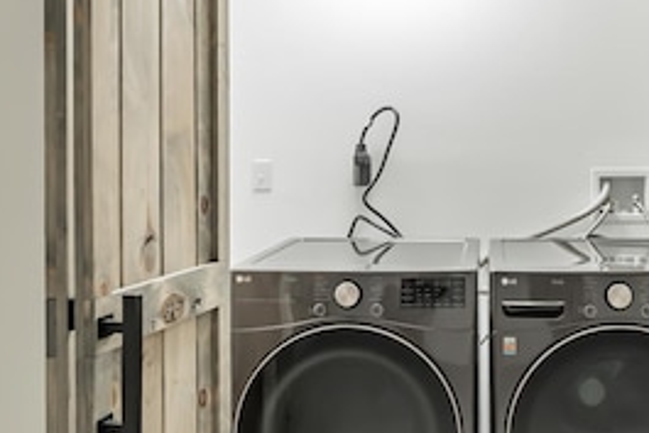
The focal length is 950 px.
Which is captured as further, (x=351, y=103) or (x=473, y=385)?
(x=351, y=103)

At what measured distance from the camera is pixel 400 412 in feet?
8.22

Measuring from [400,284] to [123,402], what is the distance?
3.15 feet

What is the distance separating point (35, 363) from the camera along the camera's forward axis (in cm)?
230

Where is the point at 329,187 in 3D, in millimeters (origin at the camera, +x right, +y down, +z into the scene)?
(25, -108, 3496)

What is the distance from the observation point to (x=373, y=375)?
251cm

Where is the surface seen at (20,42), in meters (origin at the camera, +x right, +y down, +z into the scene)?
(-0.66, -0.39, 2.23)

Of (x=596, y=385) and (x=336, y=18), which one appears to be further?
(x=336, y=18)

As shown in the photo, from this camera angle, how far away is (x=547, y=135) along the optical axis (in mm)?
3346

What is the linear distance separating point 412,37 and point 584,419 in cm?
154

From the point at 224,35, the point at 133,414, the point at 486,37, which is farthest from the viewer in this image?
the point at 486,37

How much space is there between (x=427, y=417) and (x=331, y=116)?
1327mm

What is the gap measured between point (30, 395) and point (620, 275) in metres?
1.41

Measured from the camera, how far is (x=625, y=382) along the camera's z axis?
2.40 metres

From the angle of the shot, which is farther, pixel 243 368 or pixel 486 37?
pixel 486 37

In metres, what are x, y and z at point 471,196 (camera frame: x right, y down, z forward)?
(0.53, -0.07, 3.43)

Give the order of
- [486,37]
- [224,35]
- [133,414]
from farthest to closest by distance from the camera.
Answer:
[486,37] → [224,35] → [133,414]

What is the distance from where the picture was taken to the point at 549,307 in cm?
244

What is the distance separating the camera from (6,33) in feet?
7.34

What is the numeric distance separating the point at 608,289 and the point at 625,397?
0.28 meters

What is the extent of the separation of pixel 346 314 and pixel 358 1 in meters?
1.36

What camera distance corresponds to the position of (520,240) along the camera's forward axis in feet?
10.8

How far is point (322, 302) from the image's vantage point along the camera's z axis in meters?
2.51
